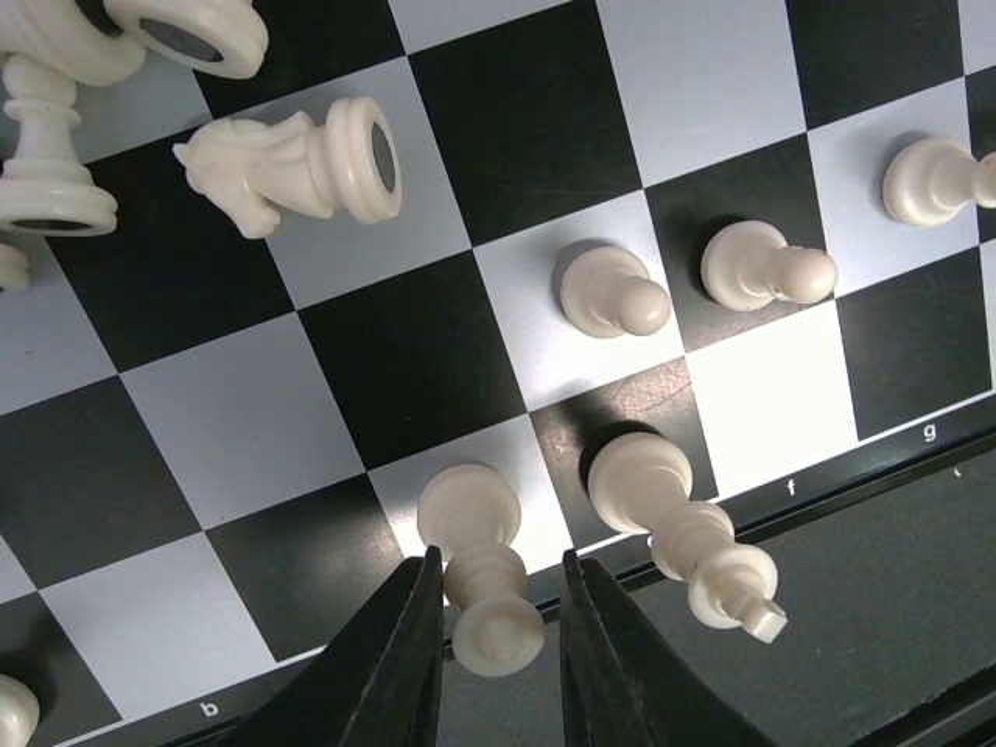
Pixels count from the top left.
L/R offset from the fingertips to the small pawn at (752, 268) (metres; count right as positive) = +0.04
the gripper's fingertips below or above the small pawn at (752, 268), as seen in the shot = below
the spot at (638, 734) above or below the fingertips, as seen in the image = below
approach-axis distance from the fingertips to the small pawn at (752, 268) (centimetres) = 3
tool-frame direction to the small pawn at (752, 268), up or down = up
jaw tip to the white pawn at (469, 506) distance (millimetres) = 16
